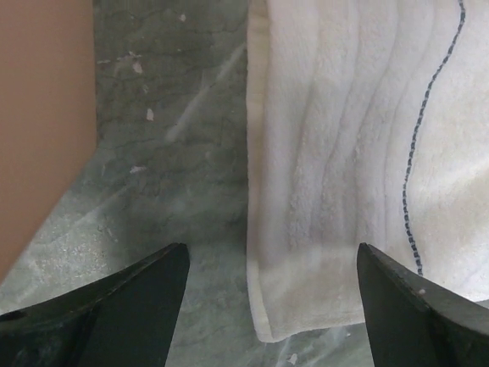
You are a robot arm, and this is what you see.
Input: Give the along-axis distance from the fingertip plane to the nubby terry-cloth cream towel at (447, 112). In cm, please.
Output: 5.3 centimeters.
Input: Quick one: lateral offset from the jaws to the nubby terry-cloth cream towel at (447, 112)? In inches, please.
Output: 3.0 inches right.
